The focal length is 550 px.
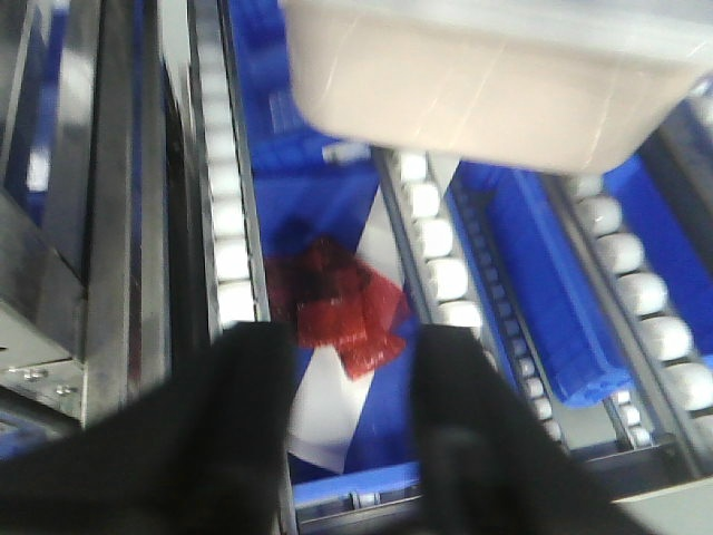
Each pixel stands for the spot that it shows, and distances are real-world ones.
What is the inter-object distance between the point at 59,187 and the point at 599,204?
399 mm

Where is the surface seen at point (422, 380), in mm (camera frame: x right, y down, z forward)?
(14, 24, 96)

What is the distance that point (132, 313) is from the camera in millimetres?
340

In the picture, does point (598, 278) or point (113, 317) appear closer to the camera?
point (113, 317)

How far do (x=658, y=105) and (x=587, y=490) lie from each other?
0.343m

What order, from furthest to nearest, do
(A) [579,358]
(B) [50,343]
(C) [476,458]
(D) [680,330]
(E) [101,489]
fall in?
(A) [579,358], (D) [680,330], (B) [50,343], (C) [476,458], (E) [101,489]

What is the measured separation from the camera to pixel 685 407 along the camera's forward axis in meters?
0.346

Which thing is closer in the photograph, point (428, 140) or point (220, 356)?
point (220, 356)

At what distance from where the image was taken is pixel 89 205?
36.7cm

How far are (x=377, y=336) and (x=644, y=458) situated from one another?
0.517 meters

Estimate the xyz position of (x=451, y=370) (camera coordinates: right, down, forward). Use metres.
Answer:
(0.019, 0.023, 0.096)

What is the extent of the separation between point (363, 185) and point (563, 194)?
0.457 metres

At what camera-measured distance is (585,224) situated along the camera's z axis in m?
0.430

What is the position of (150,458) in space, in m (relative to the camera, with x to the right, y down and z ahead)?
(-0.023, 0.026, 0.066)

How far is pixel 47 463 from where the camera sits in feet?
0.204

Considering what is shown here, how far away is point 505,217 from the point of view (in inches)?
36.91

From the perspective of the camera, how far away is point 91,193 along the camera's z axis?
0.375 meters

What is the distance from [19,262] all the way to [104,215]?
3.84 inches

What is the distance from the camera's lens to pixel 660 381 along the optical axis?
357 millimetres

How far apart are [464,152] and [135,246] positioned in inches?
9.59

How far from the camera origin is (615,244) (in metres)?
0.412

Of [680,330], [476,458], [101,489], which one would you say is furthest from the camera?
[680,330]

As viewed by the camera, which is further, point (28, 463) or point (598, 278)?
point (598, 278)
